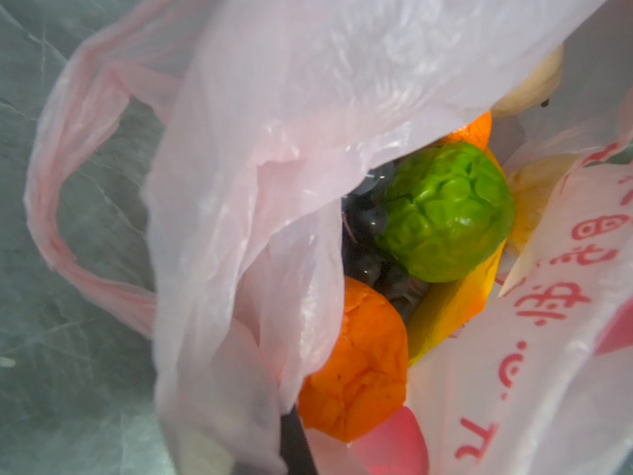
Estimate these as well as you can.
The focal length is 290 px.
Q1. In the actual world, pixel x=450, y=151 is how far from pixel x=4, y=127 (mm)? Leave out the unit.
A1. 209

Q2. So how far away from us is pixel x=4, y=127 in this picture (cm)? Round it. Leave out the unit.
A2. 11

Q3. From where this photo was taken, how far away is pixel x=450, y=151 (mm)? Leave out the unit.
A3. 154

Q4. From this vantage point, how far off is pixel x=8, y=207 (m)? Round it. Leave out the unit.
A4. 0.10

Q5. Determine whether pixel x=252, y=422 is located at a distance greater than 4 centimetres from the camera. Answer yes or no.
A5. yes

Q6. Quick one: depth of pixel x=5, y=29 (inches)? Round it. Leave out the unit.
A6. 4

